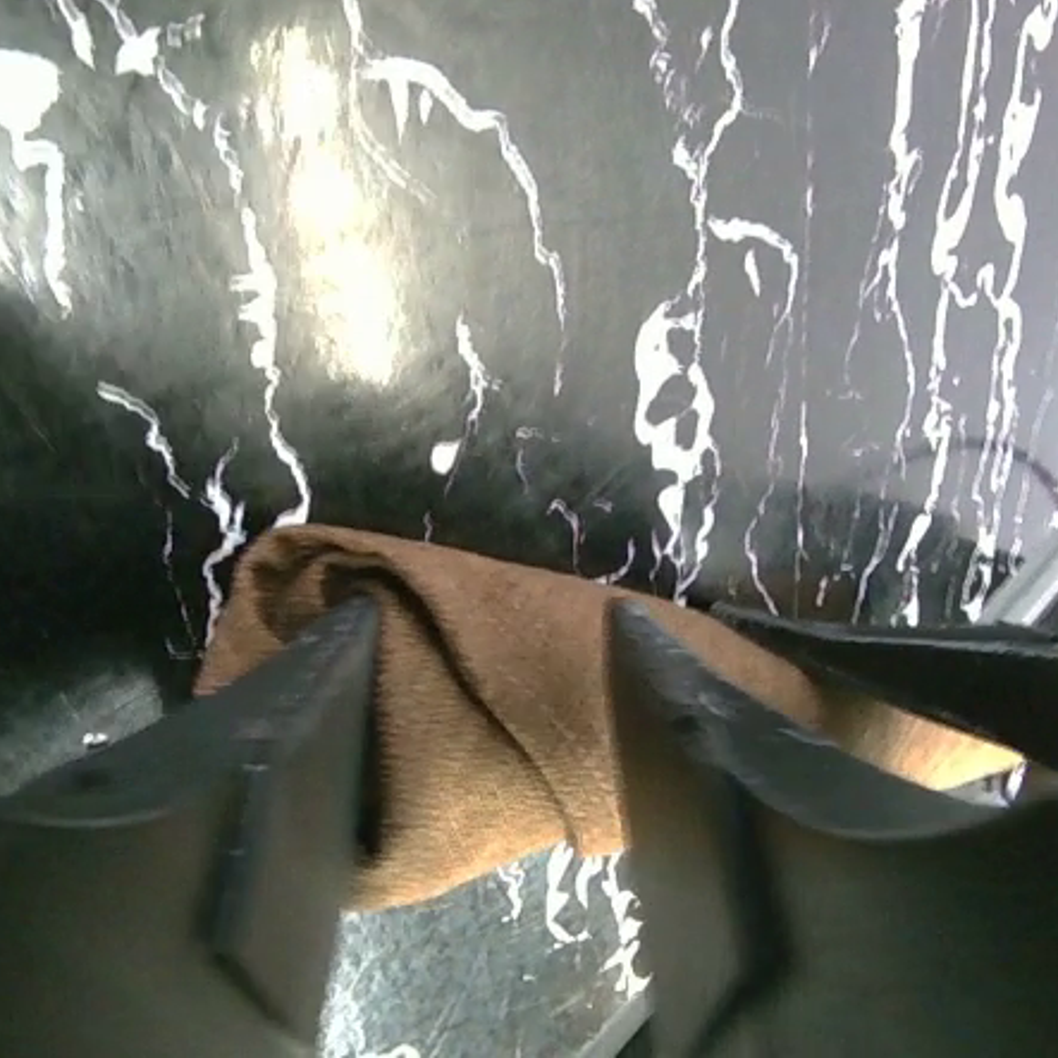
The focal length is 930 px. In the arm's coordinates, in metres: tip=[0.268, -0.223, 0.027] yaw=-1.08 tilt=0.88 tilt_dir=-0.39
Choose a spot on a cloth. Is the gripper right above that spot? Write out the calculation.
Cloth: pixel (493, 734)
Spot straight below the gripper: (482, 611)
Offset right in the image ≈ -0.004 m
Offset up in the image ≈ -0.018 m
Image right, in the arm's axes = (cos(yaw), sin(yaw)) = (cos(-1.08), sin(-1.08)) = (0.471, -0.882)
Image up, in the arm's axes = (-sin(yaw), cos(yaw)) = (0.882, 0.471)
Move = offset right × image right + offset up × image up = -0.004 × (0.471, -0.882) + (-0.018) × (0.882, 0.471) = (-0.018, -0.005) m
Target = tip + move = (0.268, -0.223) + (-0.018, -0.005) = (0.250, -0.228) m
Length of the move = √((-0.018)² + (-0.005)²) = 0.019 m
Lined up (within 0.02 m)? 0.019 < 0.02, so yes
